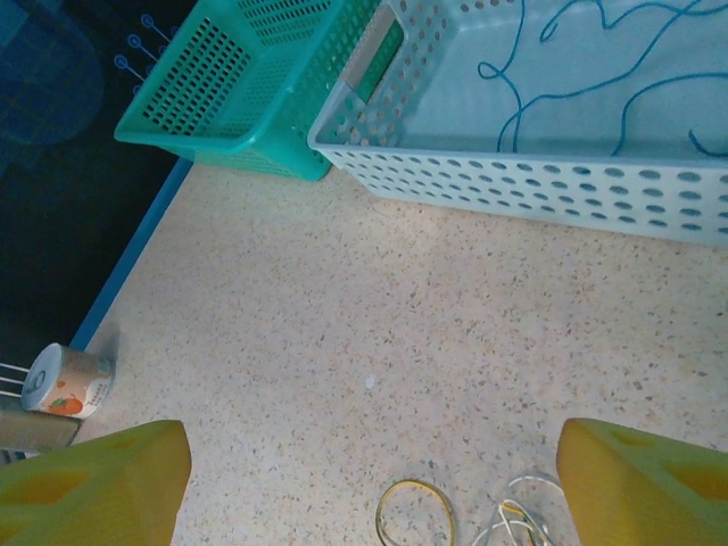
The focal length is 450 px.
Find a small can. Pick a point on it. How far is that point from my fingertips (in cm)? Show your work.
Where the fingertips would meet: pixel (372, 443), depth ≈ 9.3 cm
Small can: pixel (69, 381), depth ≈ 47.9 cm
Forward = object depth - fingertip depth = 47.9 - 9.3 = 38.6 cm
Right of the fingertips ≈ -32.3 cm
Down from the fingertips ≈ 7.9 cm
Straight-line distance = √(forward² + right² + down²) = √(38.6² + (-32.3)² + 7.9²) = 50.9 cm
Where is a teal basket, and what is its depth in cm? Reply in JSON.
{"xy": [233, 96], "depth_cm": 64.2}
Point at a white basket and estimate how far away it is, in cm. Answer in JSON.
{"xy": [423, 133], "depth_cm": 39.5}
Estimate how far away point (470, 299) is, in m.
0.302
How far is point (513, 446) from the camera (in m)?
0.248
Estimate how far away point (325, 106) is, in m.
0.348
